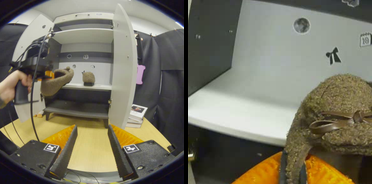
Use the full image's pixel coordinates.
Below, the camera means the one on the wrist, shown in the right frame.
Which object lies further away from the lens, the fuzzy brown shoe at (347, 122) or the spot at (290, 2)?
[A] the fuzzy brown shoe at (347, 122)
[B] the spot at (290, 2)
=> [B] the spot at (290, 2)
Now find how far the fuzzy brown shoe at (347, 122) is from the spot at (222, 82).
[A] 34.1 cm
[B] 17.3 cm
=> [A] 34.1 cm
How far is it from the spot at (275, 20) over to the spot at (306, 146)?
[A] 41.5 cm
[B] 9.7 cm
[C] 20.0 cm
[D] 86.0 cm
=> [A] 41.5 cm
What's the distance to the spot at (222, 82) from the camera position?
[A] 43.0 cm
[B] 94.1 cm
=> [A] 43.0 cm
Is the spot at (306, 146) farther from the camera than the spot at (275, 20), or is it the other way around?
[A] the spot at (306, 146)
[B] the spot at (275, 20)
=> [B] the spot at (275, 20)
